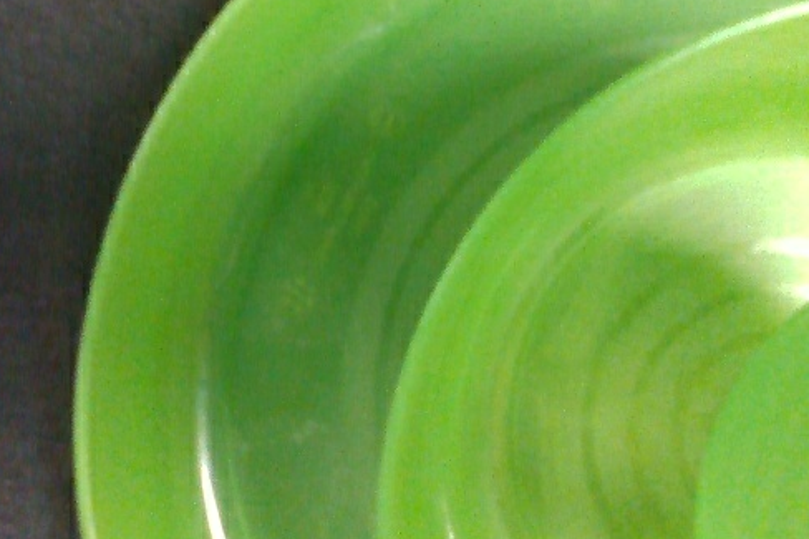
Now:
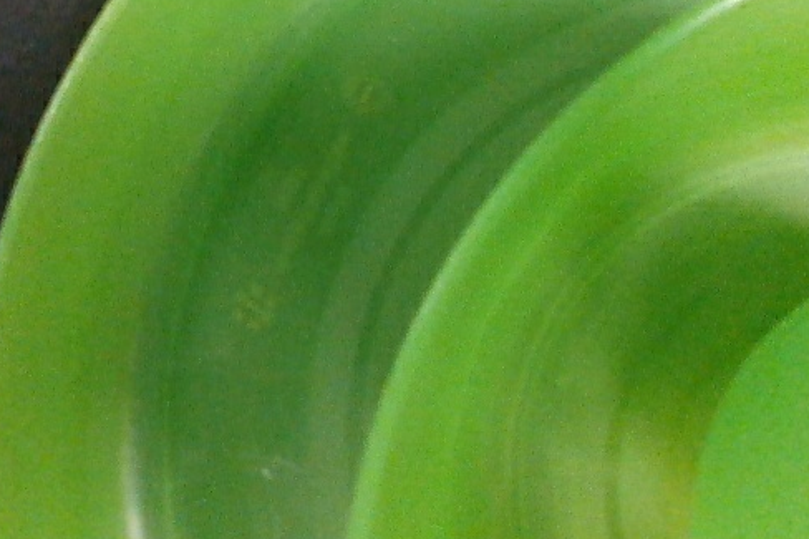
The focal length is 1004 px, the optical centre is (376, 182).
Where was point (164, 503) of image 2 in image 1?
[228, 448]
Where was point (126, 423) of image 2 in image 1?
[198, 385]
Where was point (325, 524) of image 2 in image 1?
[356, 466]
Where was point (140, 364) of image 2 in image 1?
[208, 338]
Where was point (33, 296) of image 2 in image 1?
[130, 284]
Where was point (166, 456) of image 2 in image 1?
[229, 411]
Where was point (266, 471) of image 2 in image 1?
[308, 424]
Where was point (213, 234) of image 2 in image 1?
[265, 234]
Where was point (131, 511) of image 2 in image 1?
[202, 455]
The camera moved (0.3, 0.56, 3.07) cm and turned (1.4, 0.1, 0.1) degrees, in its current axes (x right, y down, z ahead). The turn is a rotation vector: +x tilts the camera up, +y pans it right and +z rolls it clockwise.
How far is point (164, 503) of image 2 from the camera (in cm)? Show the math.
Match in image 1: (228, 448)
Lens distortion: small
Corrected for the turn = (228, 448) rotated by (-1.4, -0.1, -0.1) degrees = (226, 475)
Disparity in x = 226 − 164 = 62 px
Pixels from centre = 226 − 376 = -150 px
Depth = (focal length × move right − pixels from centre × move ahead) ÷ disparity = (1004 × 0.3 − (-150) × 3.07) ÷ 62 = (301.2 − (-460.5)) ÷ 62 = 761.7 ÷ 62 = 12.3 cm
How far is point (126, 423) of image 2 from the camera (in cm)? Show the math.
Match in image 1: (198, 385)
Lens distortion: small
Corrected for the turn = (198, 385) rotated by (-1.4, -0.1, -0.1) degrees = (196, 411)
Disparity in x = 196 − 126 = 70 px
Pixels from centre = 196 − 376 = -180 px
Depth = (focal length × move right − pixels from centre × move ahead) ÷ disparity = (1004 × 0.3 − (-180) × 3.07) ÷ 70 = (301.2 − (-552.6)) ÷ 70 = 853.8 ÷ 70 = 12.2 cm
